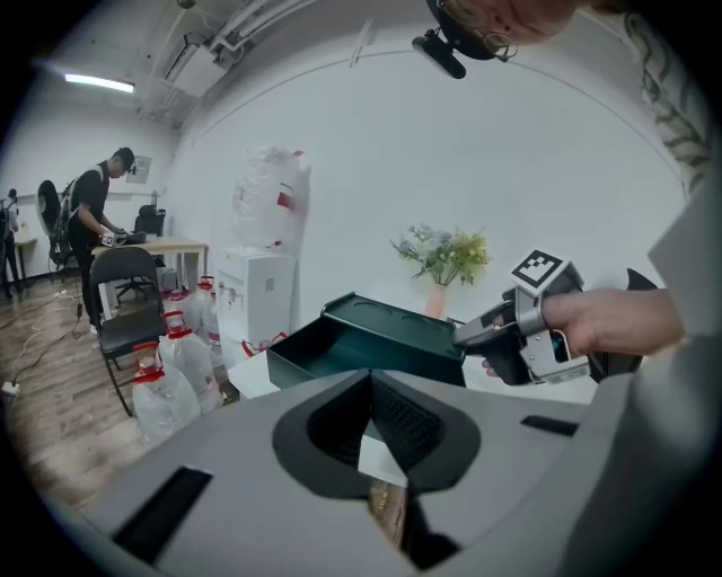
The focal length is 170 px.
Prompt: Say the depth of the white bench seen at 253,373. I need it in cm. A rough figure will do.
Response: about 20 centimeters

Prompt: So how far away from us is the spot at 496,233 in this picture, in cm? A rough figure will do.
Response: about 52 centimeters

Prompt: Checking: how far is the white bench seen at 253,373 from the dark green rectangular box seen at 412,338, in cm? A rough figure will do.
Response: about 24 centimeters

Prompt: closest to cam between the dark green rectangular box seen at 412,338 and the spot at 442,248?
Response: the dark green rectangular box seen at 412,338

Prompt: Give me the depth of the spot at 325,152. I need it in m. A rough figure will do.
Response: about 0.71 meters

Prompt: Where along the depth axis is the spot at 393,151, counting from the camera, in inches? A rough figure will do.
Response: about 24 inches

